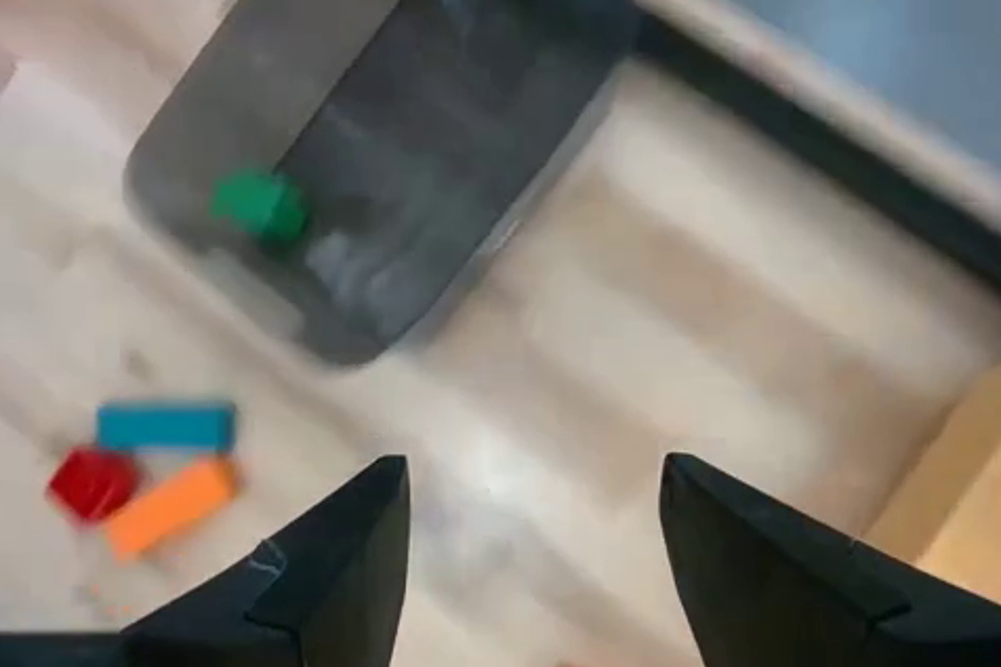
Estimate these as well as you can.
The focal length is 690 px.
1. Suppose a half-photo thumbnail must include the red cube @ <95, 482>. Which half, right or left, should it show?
left
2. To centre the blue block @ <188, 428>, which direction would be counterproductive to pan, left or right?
right
